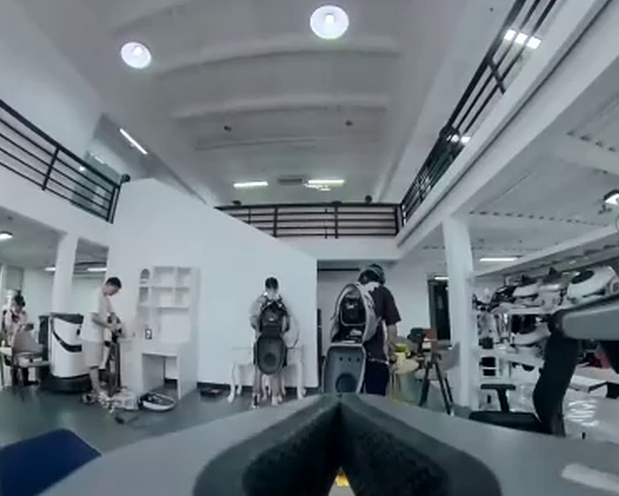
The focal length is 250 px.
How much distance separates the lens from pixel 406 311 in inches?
218.51

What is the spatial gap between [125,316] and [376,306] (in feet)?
12.89

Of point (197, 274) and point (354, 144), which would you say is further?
point (354, 144)

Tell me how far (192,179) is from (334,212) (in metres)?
4.15

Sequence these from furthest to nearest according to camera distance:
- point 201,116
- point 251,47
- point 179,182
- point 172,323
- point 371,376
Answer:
point 179,182
point 201,116
point 251,47
point 172,323
point 371,376

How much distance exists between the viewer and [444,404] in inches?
95.15

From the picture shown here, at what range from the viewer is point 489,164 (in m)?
1.96

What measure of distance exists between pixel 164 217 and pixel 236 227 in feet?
4.22

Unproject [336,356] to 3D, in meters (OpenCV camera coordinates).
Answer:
(0.176, 0.757, 1.655)

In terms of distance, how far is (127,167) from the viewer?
5400 mm

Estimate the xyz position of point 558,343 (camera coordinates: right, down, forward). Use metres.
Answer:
(1.453, 0.540, 1.004)

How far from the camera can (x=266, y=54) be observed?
433.5cm

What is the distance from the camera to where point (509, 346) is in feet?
6.05

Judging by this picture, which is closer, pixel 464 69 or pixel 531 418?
pixel 531 418

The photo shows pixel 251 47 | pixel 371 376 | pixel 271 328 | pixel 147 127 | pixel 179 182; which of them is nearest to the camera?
pixel 371 376

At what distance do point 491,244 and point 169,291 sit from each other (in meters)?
6.36

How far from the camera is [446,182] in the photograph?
2.72 m

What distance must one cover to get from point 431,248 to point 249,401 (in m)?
4.45

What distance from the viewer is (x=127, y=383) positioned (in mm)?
2865

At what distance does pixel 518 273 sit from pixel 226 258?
155.40 inches

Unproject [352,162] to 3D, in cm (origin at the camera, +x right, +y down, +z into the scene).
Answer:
(127.3, -260.6, 745.5)

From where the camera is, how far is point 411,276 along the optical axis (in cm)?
578.5

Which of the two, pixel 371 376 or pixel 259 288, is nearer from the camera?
pixel 371 376
